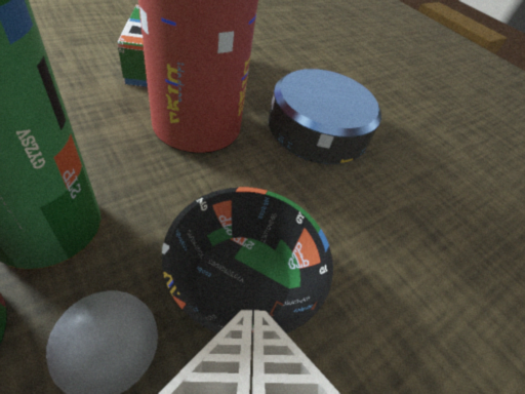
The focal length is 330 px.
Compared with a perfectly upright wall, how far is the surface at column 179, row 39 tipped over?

0°

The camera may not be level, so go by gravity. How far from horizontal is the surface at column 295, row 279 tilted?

61°

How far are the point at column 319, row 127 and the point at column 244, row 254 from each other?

103 millimetres

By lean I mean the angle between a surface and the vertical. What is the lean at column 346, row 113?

90°

